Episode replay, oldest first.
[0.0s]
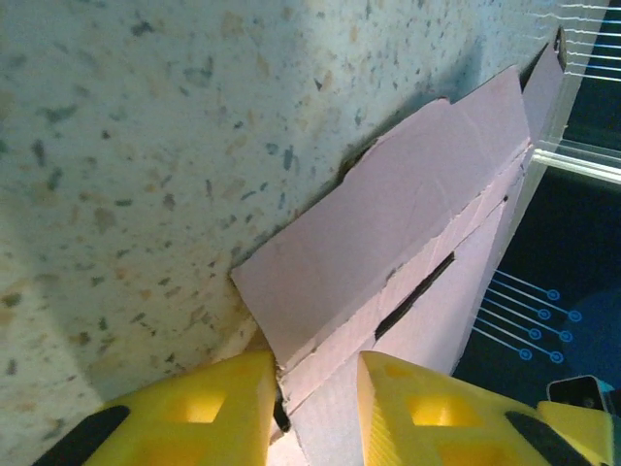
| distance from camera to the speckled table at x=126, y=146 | 2.0 inches. |
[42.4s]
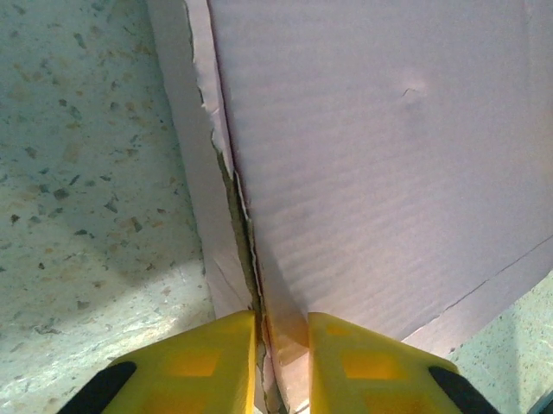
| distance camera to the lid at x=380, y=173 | 4.0 inches. |
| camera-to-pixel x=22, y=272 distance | 3.4 inches. |
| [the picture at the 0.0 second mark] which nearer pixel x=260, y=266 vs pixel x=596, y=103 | Pixel x=260, y=266. |
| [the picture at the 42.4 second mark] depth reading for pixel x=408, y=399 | 2.2 inches. |
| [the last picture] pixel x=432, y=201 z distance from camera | 4.6 inches. |
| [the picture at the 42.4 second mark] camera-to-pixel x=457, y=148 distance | 4.8 inches. |
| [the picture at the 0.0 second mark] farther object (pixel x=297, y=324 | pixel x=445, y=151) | Pixel x=445, y=151. |
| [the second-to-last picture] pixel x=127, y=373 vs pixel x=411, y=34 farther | Pixel x=411, y=34. |
